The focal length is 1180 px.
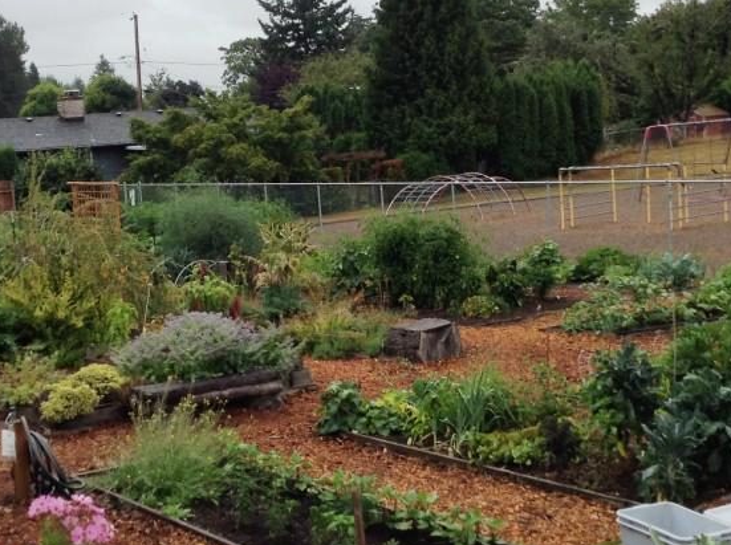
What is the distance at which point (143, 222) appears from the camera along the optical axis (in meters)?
18.0

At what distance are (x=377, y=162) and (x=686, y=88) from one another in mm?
10141

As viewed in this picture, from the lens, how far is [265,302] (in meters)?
12.2

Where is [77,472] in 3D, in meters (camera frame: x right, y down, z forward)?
(-1.73, 1.20, 6.99)

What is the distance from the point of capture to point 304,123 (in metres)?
30.1

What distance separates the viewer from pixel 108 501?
6278 mm

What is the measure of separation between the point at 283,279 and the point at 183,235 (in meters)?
2.24

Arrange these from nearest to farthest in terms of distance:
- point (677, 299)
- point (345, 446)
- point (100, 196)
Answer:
point (345, 446), point (677, 299), point (100, 196)

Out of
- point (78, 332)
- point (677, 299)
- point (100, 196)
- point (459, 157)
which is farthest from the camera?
point (459, 157)

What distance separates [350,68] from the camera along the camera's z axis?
4489 cm

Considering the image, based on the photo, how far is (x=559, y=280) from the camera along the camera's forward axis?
14.1 metres

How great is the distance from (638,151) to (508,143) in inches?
222

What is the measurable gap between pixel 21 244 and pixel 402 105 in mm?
23707

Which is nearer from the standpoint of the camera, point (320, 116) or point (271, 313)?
point (271, 313)

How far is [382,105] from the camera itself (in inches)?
1339

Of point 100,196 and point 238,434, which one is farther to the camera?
point 100,196

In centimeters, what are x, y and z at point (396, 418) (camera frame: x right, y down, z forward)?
(19, 94, 771)

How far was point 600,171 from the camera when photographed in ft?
117

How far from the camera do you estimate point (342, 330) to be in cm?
1079

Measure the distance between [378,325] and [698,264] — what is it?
12.6ft

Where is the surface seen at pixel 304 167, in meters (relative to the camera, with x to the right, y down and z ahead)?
(-1.58, -2.72, 30.58)

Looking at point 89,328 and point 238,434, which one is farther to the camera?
point 89,328

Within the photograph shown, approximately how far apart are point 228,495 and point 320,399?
2.30m
